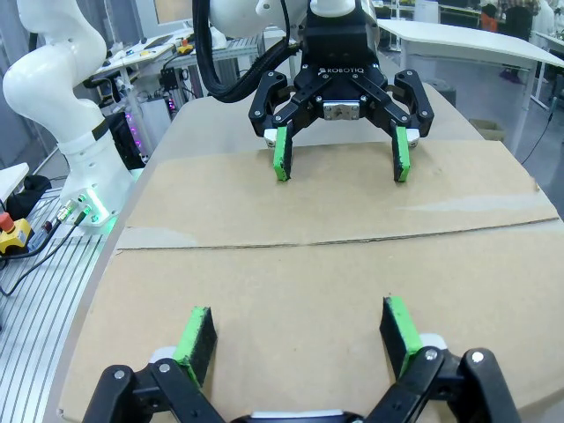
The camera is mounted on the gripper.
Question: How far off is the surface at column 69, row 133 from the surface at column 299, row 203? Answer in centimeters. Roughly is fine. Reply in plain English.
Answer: The distance separating the surface at column 299, row 203 and the surface at column 69, row 133 is roughly 50 cm.

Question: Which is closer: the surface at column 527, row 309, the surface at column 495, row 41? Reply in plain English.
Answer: Looking at the surface at column 527, row 309 and the surface at column 495, row 41, the camera sits closer to the surface at column 527, row 309.

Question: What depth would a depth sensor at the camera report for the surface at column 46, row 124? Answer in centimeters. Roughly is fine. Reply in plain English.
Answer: The camera depth at the surface at column 46, row 124 is 45 cm.

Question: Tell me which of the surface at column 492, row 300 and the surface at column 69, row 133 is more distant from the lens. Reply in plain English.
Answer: Out of the surface at column 492, row 300 and the surface at column 69, row 133, the one further from the camera is the surface at column 69, row 133.

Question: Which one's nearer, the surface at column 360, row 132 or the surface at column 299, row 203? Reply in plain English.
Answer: Comparing how far the surface at column 360, row 132 and the surface at column 299, row 203 are from the camera, the nearer is the surface at column 299, row 203.

